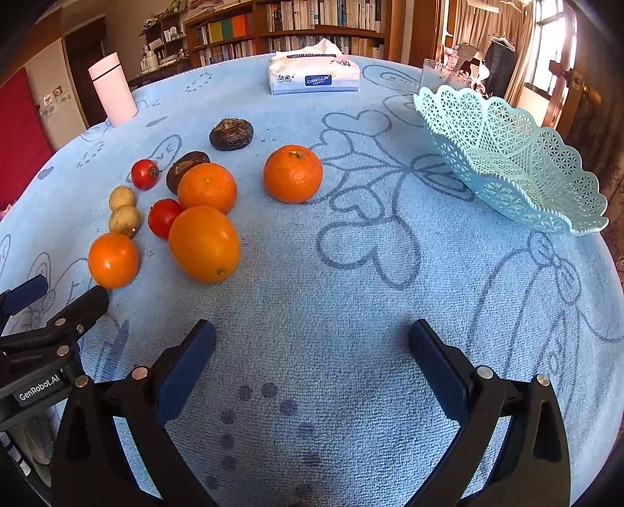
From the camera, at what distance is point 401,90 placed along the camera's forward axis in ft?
0.98

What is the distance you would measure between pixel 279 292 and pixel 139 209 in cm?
14.5

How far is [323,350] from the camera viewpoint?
0.342 ft

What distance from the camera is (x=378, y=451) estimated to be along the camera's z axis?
75mm

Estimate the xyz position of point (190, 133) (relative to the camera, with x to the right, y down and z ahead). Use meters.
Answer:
(-0.137, -0.141, 0.226)

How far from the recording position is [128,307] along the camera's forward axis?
115mm

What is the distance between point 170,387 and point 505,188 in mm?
182

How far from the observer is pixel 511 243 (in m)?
0.14

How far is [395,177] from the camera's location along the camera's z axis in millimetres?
168

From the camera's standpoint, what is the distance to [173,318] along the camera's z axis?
11.3cm

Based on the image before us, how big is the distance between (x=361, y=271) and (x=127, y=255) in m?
0.14

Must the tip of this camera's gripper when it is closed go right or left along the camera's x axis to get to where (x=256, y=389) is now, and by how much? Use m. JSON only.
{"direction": "left", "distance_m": 0.025}

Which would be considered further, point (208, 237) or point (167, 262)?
point (167, 262)

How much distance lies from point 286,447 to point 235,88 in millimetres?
434

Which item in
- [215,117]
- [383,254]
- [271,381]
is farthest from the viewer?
[215,117]

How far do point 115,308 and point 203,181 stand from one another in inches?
3.96

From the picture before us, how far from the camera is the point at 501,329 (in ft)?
0.33

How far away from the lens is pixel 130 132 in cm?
25.4

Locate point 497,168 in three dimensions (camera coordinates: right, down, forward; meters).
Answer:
(0.190, -0.088, 0.174)

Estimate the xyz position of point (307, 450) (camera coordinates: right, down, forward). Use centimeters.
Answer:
(0.0, 8.2, 7.7)

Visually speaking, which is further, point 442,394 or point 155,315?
point 155,315

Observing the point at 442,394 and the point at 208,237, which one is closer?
the point at 442,394

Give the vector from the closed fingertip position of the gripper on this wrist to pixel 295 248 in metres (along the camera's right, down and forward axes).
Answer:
(-0.009, -0.040, 0.007)

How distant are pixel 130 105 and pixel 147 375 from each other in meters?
0.52

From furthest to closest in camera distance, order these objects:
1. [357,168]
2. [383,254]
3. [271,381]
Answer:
[357,168] → [383,254] → [271,381]

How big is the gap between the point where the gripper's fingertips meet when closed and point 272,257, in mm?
41

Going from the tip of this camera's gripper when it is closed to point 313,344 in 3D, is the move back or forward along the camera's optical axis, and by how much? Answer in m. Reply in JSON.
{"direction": "back", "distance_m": 0.023}
